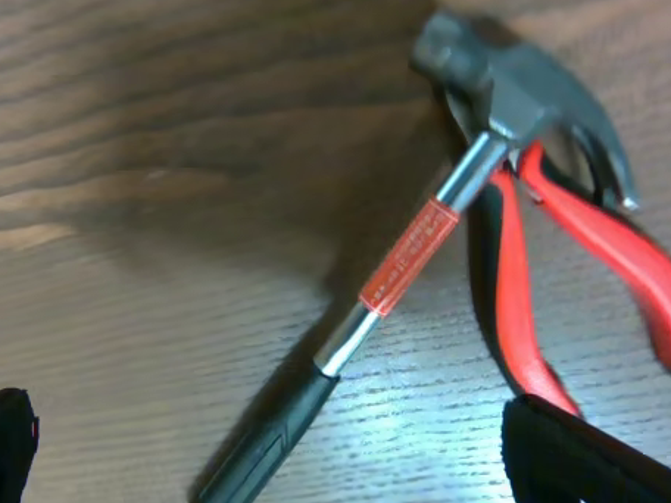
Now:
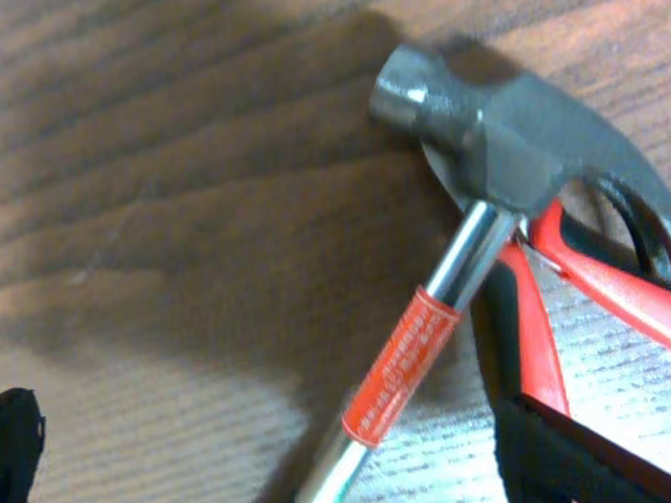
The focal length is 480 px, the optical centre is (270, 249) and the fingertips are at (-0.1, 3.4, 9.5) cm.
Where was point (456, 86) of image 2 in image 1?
[476, 45]
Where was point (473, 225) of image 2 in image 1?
[476, 151]
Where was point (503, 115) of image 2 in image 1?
[507, 69]
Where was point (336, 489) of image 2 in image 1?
[349, 349]
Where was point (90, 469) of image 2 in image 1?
[144, 333]
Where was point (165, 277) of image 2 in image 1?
[229, 180]
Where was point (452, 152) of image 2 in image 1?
[468, 97]
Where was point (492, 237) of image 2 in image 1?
[489, 160]
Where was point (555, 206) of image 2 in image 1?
[538, 146]
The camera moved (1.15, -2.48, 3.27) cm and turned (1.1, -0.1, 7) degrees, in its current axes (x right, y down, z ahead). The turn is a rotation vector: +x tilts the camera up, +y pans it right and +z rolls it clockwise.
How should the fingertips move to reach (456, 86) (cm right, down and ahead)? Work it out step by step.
Same point in image 1: (476, 45)
Lens distortion: small
Without the rotation = (476, 45) rotated by (-1.1, 0.1, -7) degrees = (450, 32)
Parallax in y = 32 - 86 = -54 px
Pixels from centre = 32 - 249 = -217 px
Depth = (focal length * move down - pixels from centre * move ahead) / parallax = (480 * (-2.48) - (-217) * 3.27) / (-54) = (-1190.4 - (-709.59)) / (-54) = -480.81 / (-54) = 8.9 cm
Right of the camera = (x - centre x) * depth / focal length = (456 - 270) * 8.9 / 480 = 3.4 cm
Down from the camera = (y - centre y) * depth / focal length = (86 - 249) * 8.9 / 480 = -3.0 cm
From the fingertips = (right, down, depth) - fingertips = (3.4, -3.0, 8.9) - (-0.1, 3.4, 9.5) = (3.5, -6.4, -0.6) cm
Would closing now pinch that exact spot? no
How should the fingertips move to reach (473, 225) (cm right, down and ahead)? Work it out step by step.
Same point in image 1: (476, 151)
Lens distortion: small
Without the rotation = (476, 151) rotated by (-1.1, 0.1, -7) degrees = (463, 136)
Parallax in y = 136 - 225 = -89 px
Pixels from centre = 136 - 249 = -113 px
Depth = (focal length * move down - pixels from centre * move ahead) / parallax = (480 * (-2.48) - (-113) * 3.27) / (-89) = (-1190.4 - (-369.51)) / (-89) = -820.89 / (-89) = 9.2 cm
Right of the camera = (x - centre x) * depth / focal length = (473 - 270) * 9.2 / 480 = 3.9 cm
Down from the camera = (y - centre y) * depth / focal length = (225 - 249) * 9.2 / 480 = -0.5 cm
From the fingertips = (right, down, depth) - fingertips = (3.9, -0.5, 9.2) - (-0.1, 3.4, 9.5) = (4.0, -3.9, -0.3) cm
Would closing now pinch that exact spot? no
